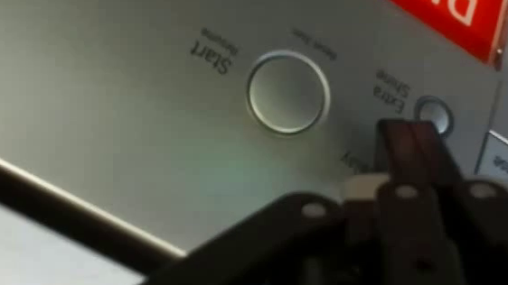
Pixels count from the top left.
The breadth of the small round button at (288,93) is about 2 cm.
The distance between the lens and the small round button at (288,93) is 17 cm.
